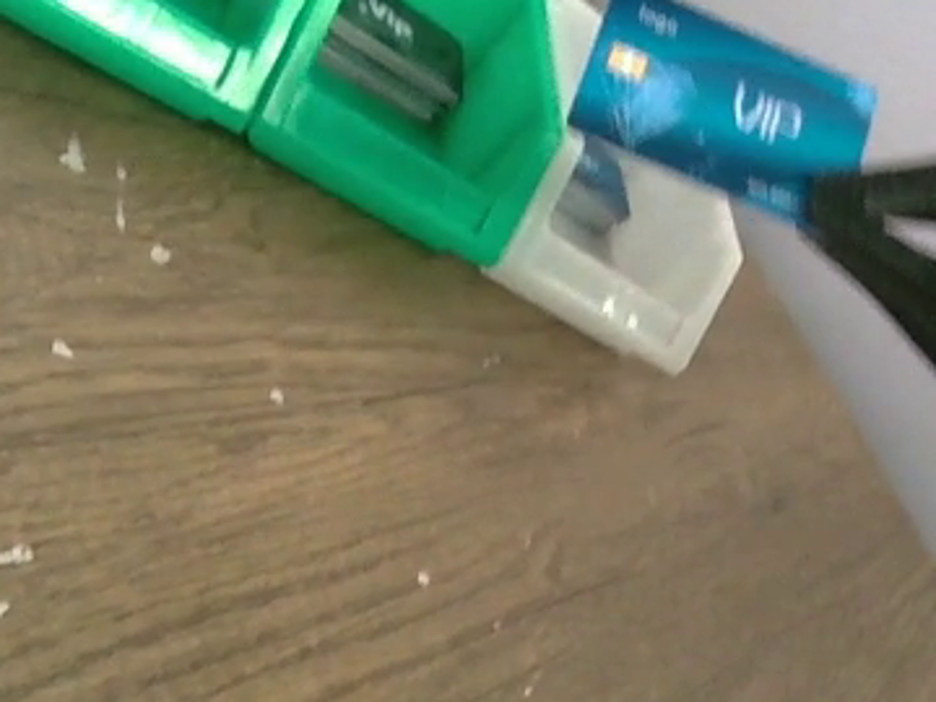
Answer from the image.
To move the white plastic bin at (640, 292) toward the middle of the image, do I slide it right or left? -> Left
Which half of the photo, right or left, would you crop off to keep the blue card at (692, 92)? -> Left
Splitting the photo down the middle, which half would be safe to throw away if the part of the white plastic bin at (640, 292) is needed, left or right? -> Left
